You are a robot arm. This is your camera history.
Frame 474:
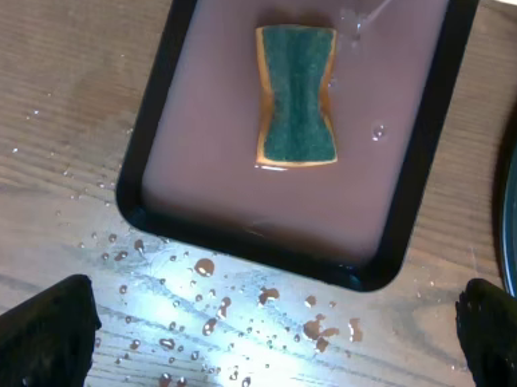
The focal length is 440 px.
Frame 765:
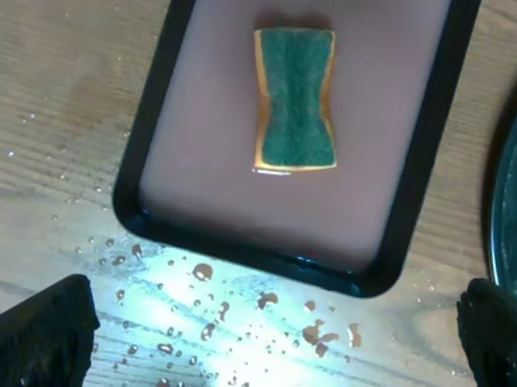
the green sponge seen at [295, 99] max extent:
9 centimetres
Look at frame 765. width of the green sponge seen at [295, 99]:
5 centimetres
